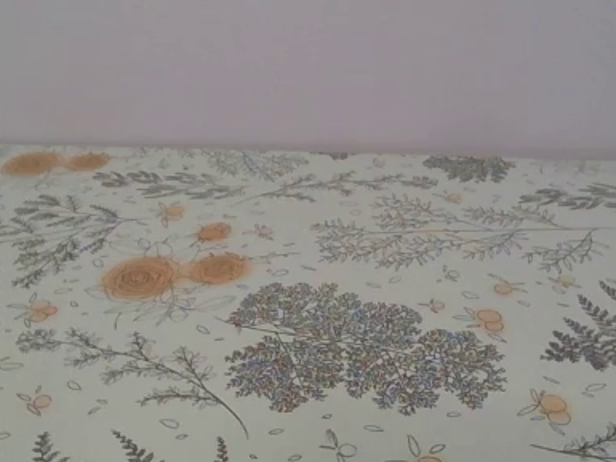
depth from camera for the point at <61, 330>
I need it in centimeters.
Roughly 32.6 centimeters

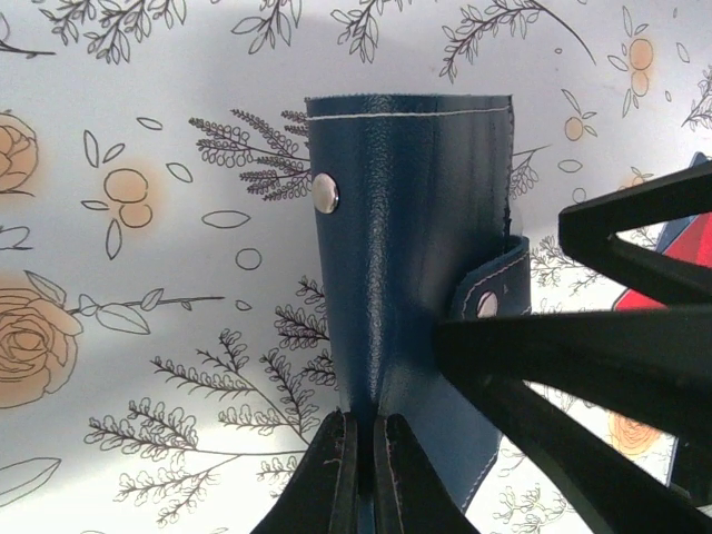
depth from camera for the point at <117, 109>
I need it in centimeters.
Roughly 10.4 centimeters

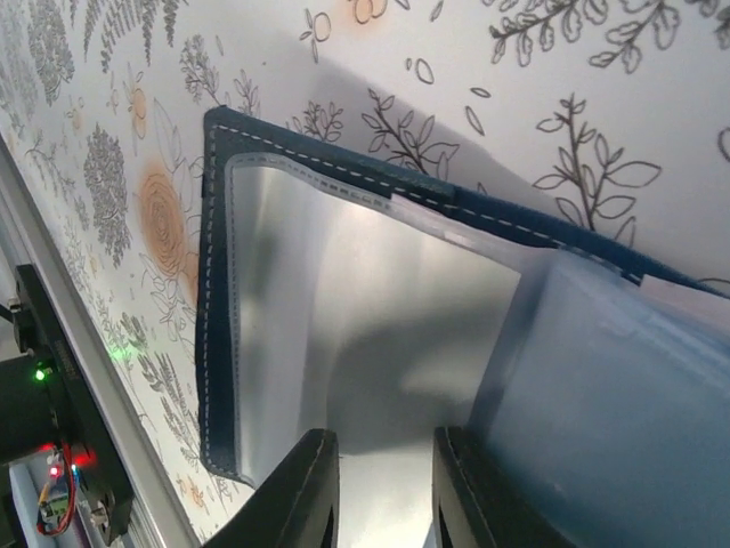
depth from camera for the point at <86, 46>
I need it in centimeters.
Roughly 20.9 centimeters

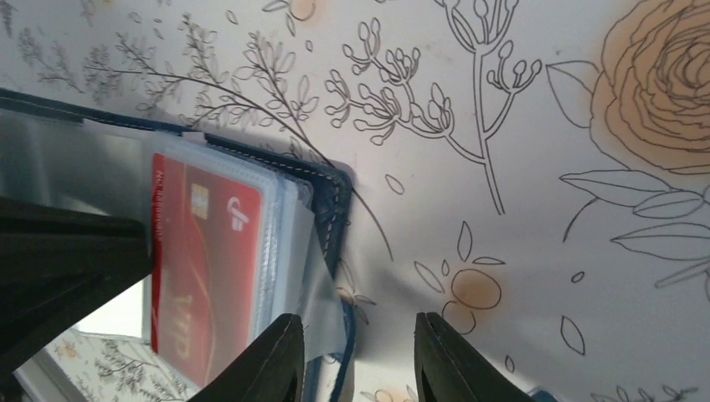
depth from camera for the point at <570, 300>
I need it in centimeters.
Roughly 8.5 centimeters

